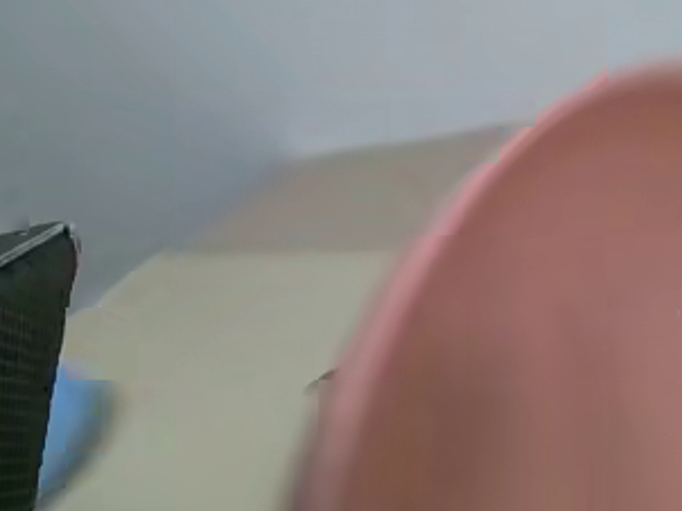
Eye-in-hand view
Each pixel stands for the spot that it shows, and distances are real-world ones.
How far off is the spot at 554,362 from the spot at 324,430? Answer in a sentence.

My estimate is 2.5 centimeters.

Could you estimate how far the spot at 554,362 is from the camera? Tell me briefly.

Looks like 8.9 centimeters.

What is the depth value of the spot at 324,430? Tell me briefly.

Looks like 8.0 centimeters.

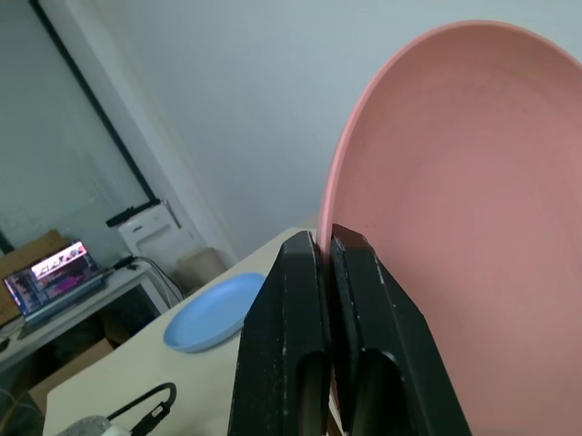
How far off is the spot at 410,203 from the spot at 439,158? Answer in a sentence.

My estimate is 2.4 centimeters.

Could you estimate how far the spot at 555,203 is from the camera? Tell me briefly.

Looks like 15.7 centimeters.

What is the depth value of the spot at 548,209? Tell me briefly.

Looks like 15.6 centimeters.

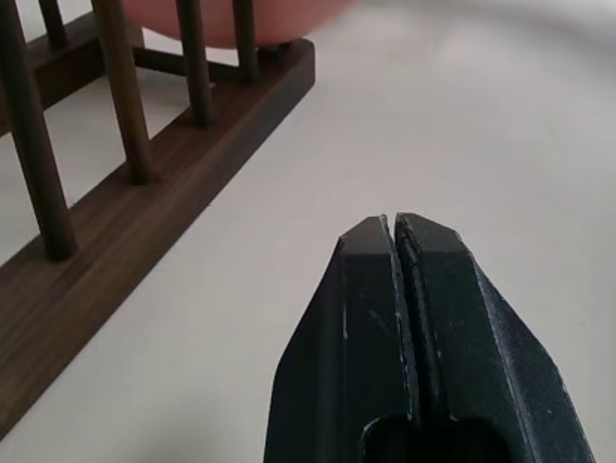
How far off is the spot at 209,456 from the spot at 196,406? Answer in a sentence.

My estimate is 1.4 centimeters.

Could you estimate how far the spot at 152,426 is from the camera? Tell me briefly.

Looks like 14.5 centimeters.

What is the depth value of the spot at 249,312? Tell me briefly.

Looks like 17.3 centimeters.

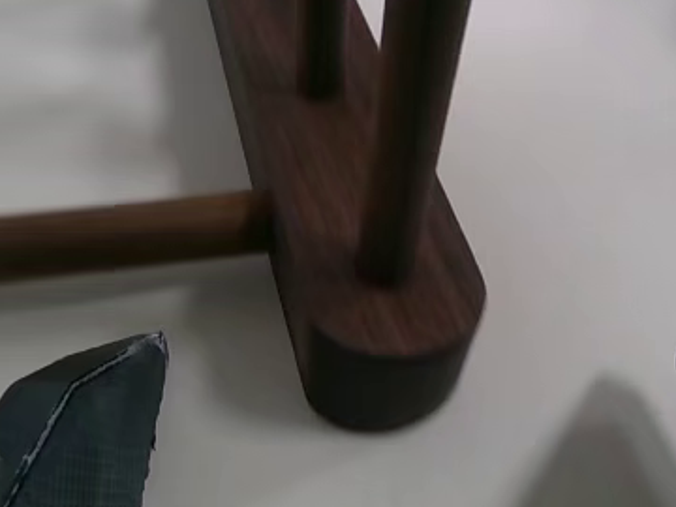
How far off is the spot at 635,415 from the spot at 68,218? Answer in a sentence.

My estimate is 9.1 centimeters.

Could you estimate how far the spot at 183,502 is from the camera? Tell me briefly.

Looks like 9.4 centimeters.

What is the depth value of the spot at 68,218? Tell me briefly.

Looks like 11.4 centimeters.

